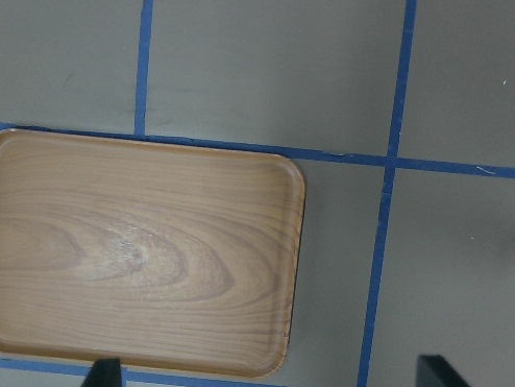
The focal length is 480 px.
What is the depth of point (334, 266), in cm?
47.9
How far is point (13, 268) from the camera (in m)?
0.48
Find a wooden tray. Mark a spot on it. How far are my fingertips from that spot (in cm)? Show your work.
Where the fingertips would meet: pixel (265, 369), depth ≈ 16.0 cm
Wooden tray: pixel (145, 254), depth ≈ 47.8 cm
Forward = object depth − fingertip depth = 47.8 − 16.0 = 31.8 cm
Right of the fingertips ≈ -9.4 cm
Down from the fingertips ≈ 0.0 cm
Distance = √(forward² + right² + down²) = √(31.8² + (-9.4)² + 0.0²) = 33.2 cm
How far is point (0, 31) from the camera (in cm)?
45.7
